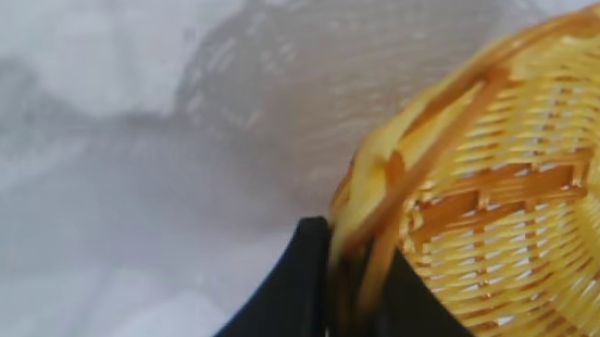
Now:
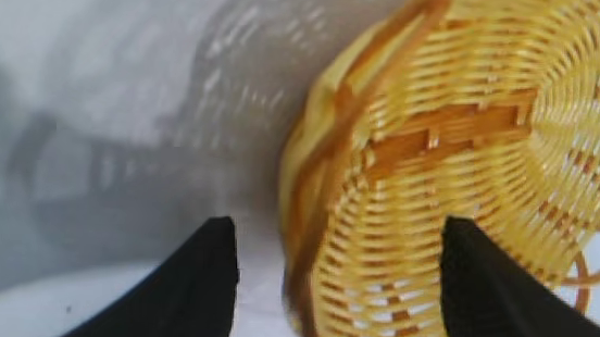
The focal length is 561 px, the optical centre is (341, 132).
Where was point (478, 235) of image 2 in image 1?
on the gripper
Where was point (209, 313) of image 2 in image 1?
on the gripper
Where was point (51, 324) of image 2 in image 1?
out of view
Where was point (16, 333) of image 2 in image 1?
out of view
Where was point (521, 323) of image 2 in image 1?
on the gripper
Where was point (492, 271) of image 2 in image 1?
on the gripper
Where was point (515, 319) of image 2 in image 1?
on the gripper
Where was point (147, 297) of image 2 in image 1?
on the gripper
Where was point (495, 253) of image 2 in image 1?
on the gripper
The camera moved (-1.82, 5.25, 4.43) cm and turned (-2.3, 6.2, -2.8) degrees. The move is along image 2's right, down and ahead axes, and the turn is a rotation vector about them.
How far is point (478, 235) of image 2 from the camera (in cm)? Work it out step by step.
In image 1: it moves with the camera, so can't triangulate
Depth by eye ≈ 11.2 cm
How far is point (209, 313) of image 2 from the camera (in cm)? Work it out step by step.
In image 1: it moves with the camera, so can't triangulate
Depth by eye ≈ 10.0 cm
